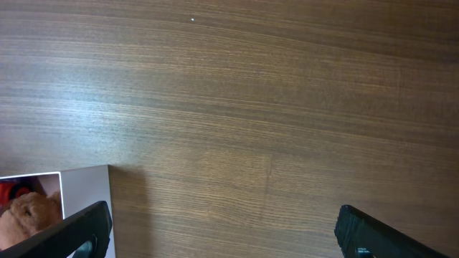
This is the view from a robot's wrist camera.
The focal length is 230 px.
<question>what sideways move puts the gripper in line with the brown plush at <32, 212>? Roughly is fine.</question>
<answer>20 centimetres left</answer>
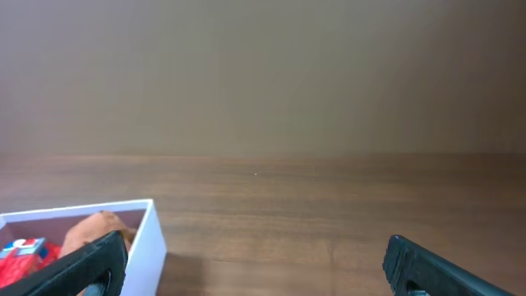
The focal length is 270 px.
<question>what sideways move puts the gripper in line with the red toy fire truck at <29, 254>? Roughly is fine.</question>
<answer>26 centimetres left</answer>
